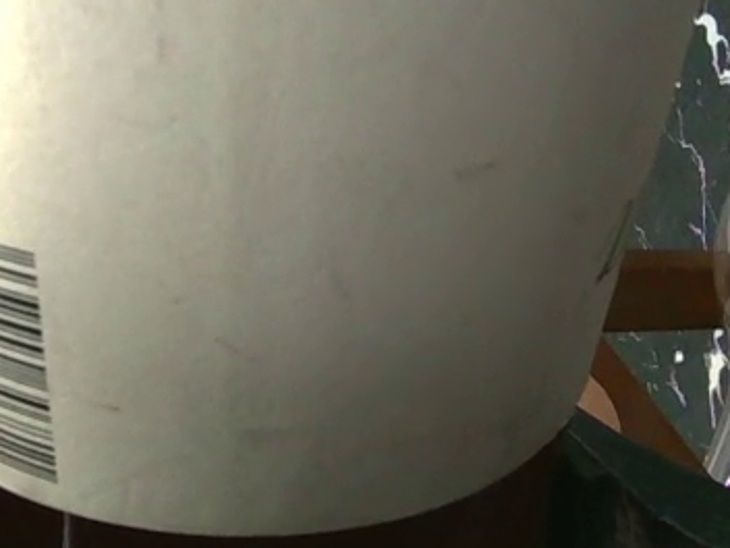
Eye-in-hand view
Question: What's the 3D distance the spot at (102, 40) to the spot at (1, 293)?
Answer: Estimated: 0.023 m.

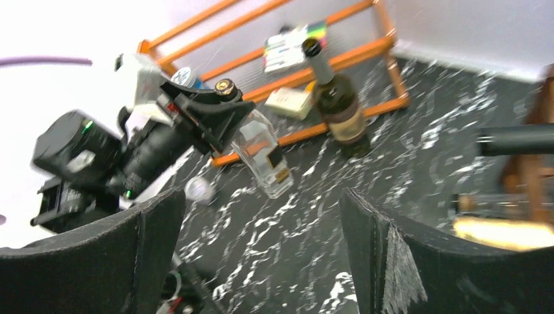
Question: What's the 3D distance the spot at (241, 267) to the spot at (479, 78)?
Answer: Estimated: 0.629 m.

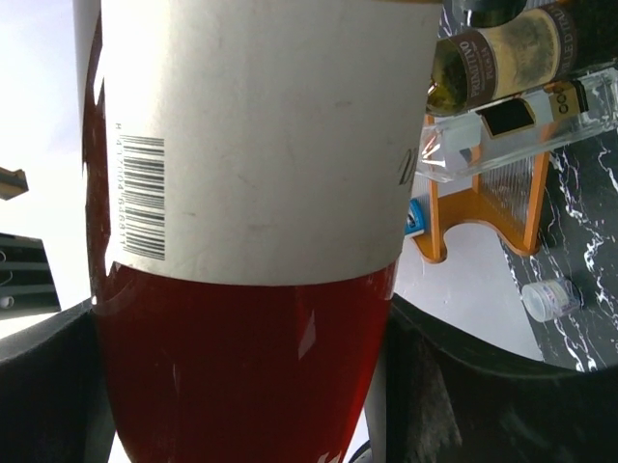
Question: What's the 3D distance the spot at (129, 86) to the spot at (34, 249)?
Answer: Estimated: 2.899 m.

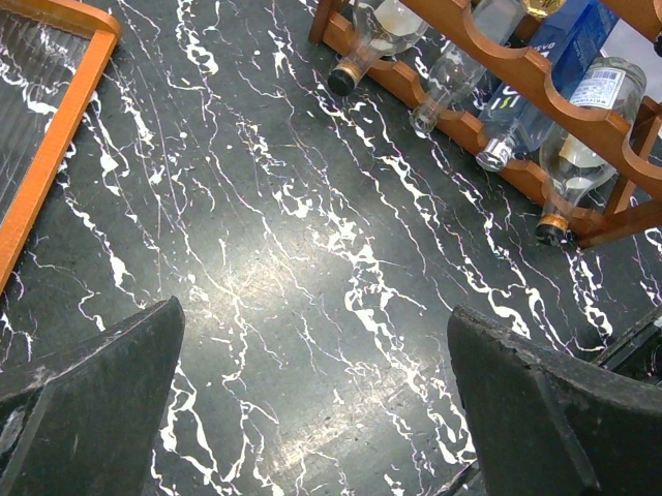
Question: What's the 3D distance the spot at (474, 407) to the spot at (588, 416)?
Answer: Estimated: 0.055 m.

